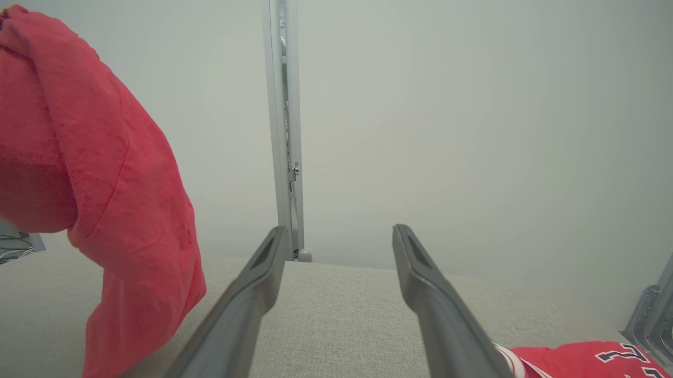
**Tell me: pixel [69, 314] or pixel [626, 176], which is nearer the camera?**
pixel [69, 314]

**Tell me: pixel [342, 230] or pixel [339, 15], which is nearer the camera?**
pixel [339, 15]

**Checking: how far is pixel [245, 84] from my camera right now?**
654 millimetres

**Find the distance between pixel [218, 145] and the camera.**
709 millimetres

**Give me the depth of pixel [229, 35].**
626 millimetres

